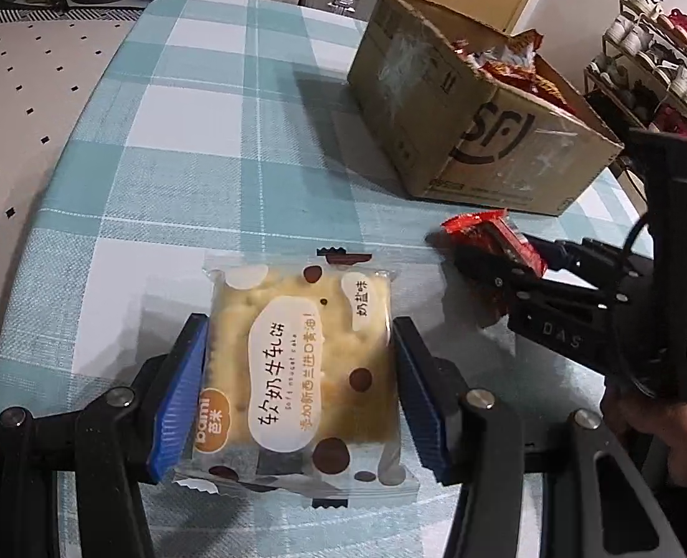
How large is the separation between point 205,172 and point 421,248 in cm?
14.2

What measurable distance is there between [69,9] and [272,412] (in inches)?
81.14

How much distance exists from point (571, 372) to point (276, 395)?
9.38 inches

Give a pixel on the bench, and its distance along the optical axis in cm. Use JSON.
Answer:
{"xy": [186, 158], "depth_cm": 20.8}

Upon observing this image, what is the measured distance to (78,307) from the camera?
139mm

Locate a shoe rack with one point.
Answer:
(666, 77)

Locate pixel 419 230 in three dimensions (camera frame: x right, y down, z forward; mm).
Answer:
(51, -31, 251)

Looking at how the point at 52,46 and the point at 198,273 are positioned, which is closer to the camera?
the point at 198,273

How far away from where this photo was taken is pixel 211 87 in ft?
0.84

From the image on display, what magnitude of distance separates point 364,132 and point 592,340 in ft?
0.74

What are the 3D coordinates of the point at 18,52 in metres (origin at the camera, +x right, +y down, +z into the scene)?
(-1.236, -0.833, 0.870)

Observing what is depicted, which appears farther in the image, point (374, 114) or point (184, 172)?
point (374, 114)

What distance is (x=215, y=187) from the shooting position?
0.20 m

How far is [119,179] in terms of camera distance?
0.18 meters

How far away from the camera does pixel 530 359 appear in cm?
23.0

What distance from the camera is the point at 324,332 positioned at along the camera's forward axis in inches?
4.45

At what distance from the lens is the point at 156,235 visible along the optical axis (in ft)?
0.57

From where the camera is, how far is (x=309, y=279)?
0.399 ft

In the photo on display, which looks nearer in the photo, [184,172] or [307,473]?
[307,473]
